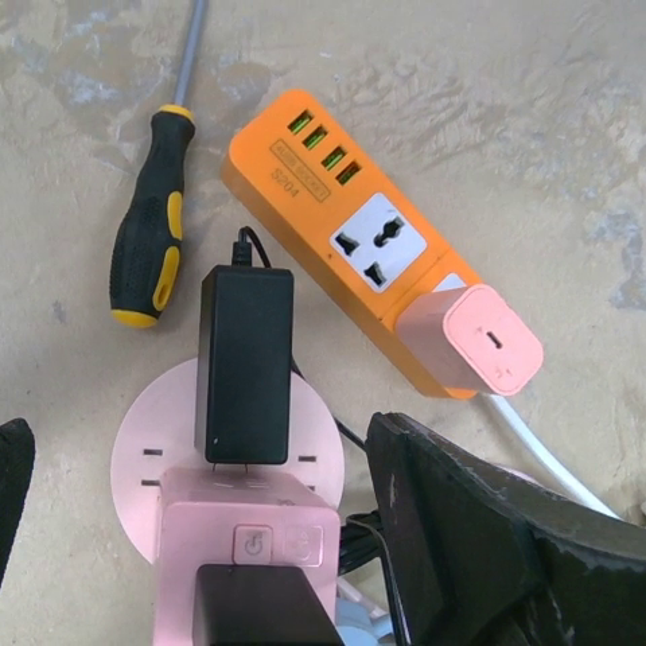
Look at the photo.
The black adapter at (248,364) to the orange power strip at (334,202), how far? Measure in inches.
3.7in
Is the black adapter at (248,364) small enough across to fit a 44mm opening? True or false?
true
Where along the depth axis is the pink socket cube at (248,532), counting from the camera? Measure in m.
0.184m
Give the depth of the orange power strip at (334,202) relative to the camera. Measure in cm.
25.6cm
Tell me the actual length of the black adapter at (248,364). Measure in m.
0.069m
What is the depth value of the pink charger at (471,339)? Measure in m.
0.215m
